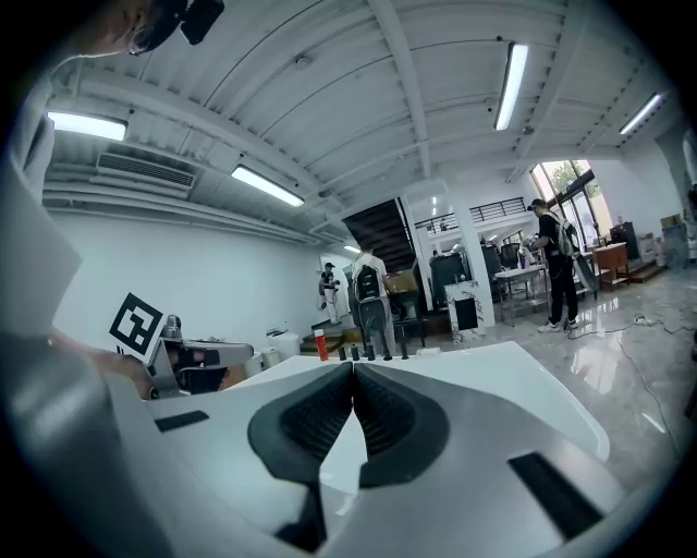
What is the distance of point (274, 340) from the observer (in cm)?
306.0

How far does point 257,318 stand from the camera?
11.073ft

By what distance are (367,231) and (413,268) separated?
6.431ft

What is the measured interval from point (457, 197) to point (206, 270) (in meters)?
5.23

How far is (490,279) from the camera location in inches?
114.16

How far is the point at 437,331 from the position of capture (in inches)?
119.99

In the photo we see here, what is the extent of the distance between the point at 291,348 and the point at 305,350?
69.7cm

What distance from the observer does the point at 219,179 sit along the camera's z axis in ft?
7.00

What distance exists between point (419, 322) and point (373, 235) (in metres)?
2.96

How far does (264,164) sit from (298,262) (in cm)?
297.1

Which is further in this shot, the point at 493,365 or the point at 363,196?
the point at 363,196

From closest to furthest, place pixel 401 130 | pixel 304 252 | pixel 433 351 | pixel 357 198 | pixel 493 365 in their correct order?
1. pixel 493 365
2. pixel 433 351
3. pixel 401 130
4. pixel 357 198
5. pixel 304 252

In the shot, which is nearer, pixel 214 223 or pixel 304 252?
pixel 214 223

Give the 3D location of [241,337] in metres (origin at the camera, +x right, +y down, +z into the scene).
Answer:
(-2.256, 1.286, 2.935)

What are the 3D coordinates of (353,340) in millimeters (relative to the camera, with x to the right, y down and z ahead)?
(71, 1614, 3910)

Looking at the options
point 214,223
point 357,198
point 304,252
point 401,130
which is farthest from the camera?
point 304,252

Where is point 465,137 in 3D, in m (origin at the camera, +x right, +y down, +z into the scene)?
(2.133, -2.546, 2.153)

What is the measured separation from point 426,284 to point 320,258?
11.479 ft

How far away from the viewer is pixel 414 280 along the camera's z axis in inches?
129.57

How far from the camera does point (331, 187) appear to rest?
3337 millimetres

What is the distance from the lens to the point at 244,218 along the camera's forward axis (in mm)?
2965

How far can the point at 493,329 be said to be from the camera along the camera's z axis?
7.677ft

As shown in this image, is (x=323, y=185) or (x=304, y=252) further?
(x=304, y=252)
